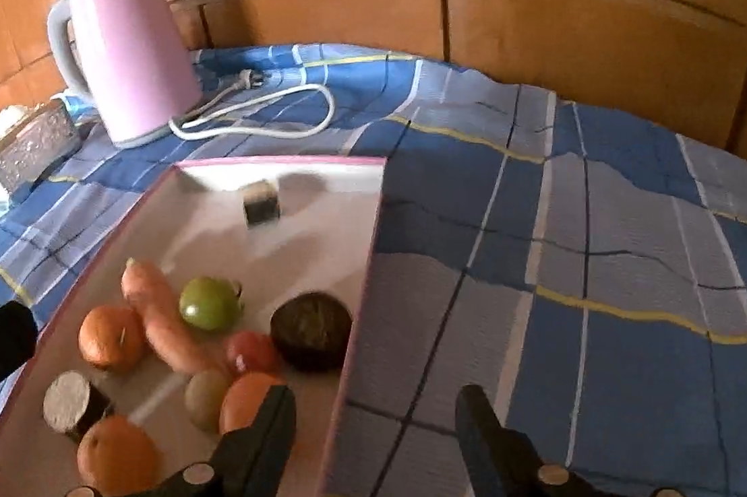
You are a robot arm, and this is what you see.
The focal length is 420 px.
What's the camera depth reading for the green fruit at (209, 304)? Around 0.209 m.
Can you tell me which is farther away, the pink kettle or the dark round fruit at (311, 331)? The pink kettle.
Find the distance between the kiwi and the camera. Around 0.174 m.
